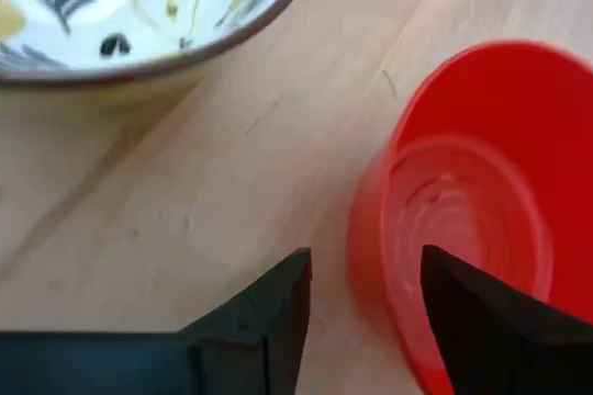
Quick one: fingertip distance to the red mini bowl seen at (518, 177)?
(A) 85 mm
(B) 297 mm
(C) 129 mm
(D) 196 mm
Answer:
(A)
